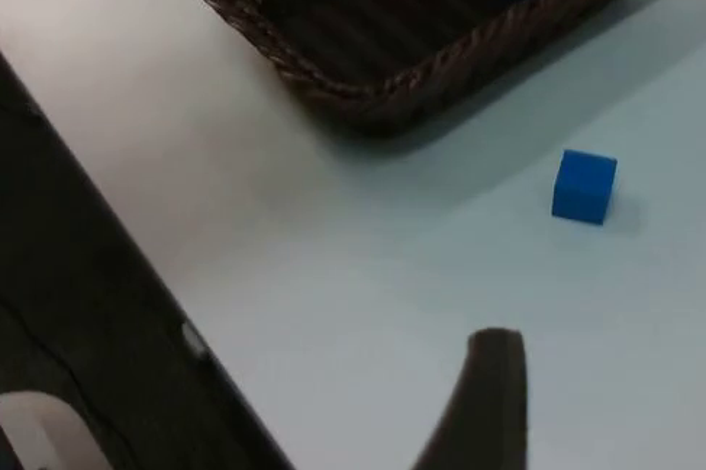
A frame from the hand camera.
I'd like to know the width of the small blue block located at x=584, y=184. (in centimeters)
Roughly 2.9 centimeters.

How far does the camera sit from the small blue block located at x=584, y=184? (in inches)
Roughly 18.2 inches.

